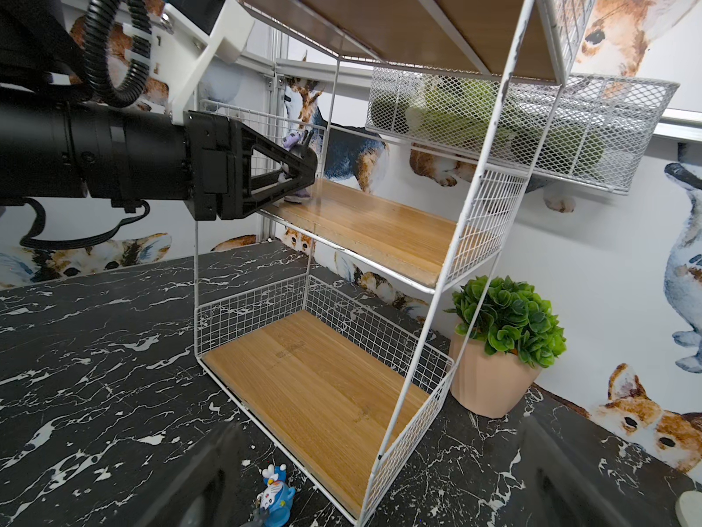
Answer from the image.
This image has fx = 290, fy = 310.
Gripper-to-teal-hooded blue-and-white toy alignment offset, please. I need it in cm. Return JSON. Use signs: + is right and up. -> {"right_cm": -9.6, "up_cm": -20.9}
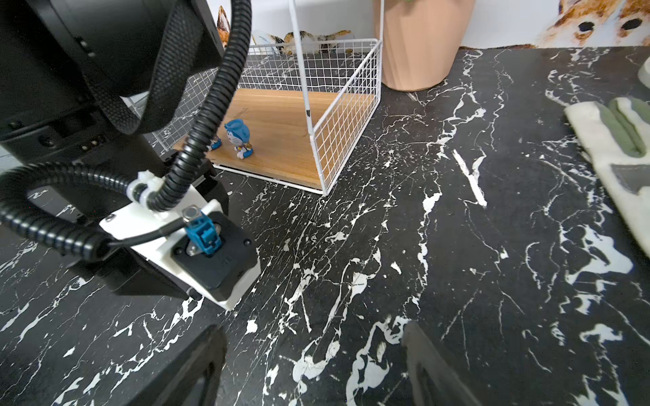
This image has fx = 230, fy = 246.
Gripper-to-teal-hooded blue-and-white toy alignment offset, please. I need it in cm. Return JSON. Use signs: + is right and up. -> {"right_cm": -10.2, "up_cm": 3.7}
